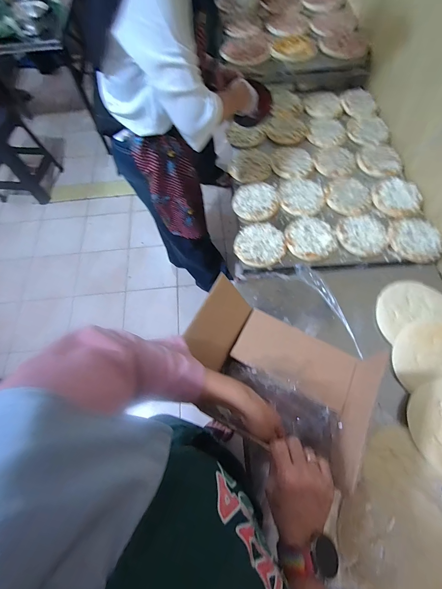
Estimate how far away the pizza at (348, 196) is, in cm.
90.4
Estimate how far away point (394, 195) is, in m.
0.886
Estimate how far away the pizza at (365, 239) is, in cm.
83.0
